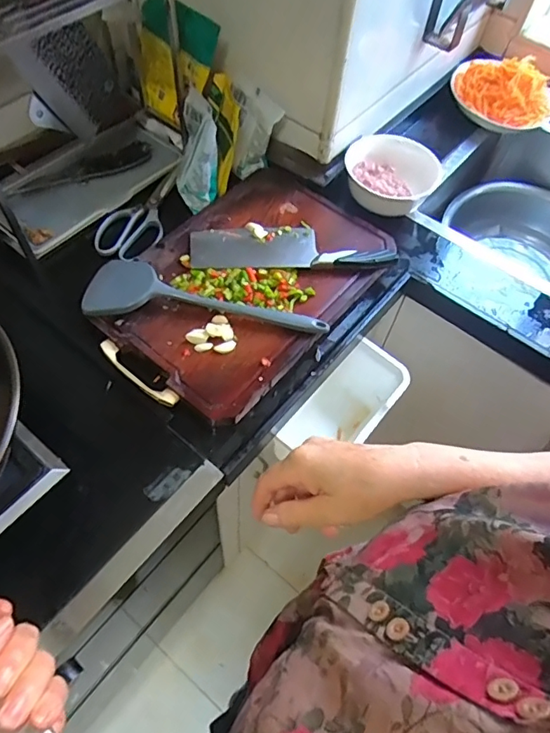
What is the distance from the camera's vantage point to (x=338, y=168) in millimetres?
799

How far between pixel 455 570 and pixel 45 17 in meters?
0.704

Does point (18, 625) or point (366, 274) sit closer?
point (18, 625)

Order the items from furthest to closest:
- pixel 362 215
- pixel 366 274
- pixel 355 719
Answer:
pixel 362 215, pixel 366 274, pixel 355 719

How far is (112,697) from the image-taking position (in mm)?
1098

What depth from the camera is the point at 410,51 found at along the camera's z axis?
0.859m

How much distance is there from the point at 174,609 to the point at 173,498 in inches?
28.22

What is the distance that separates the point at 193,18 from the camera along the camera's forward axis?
0.709m

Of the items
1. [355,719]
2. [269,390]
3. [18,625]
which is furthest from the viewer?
[269,390]

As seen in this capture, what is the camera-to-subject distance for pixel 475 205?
1060 mm

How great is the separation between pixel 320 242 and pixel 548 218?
0.585 meters

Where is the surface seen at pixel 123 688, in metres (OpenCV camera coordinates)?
(-0.331, 0.705, 1.111)

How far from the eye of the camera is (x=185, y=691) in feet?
3.715

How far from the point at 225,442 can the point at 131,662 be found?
0.818 m

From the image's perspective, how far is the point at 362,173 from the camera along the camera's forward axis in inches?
32.34

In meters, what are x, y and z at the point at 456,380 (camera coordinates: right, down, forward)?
(0.299, 0.024, 0.838)

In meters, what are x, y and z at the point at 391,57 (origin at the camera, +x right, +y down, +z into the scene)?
(0.208, -0.552, 0.907)

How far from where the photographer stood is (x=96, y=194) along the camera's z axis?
83.0 centimetres

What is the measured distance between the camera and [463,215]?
3.478ft

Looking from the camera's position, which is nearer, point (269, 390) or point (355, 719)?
point (355, 719)

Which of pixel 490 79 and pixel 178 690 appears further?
pixel 178 690

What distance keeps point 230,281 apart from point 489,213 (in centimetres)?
67.1

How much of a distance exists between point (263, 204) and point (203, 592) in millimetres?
879
